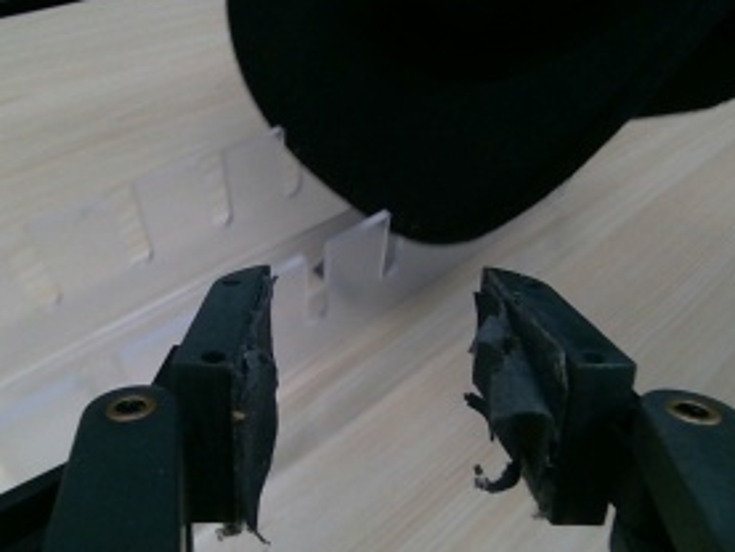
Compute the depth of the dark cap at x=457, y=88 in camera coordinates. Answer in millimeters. The dark cap at x=457, y=88 sits about 198 millimeters away.
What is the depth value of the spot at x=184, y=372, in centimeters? Around 7.2 centimeters.
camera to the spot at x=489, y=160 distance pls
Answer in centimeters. Close to 19.2 centimeters.
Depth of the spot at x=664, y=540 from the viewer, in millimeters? The camera is 69 millimeters from the spot at x=664, y=540.
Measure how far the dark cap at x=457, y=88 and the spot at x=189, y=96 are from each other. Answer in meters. approx 0.234 meters
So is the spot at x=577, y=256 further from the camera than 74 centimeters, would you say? nope
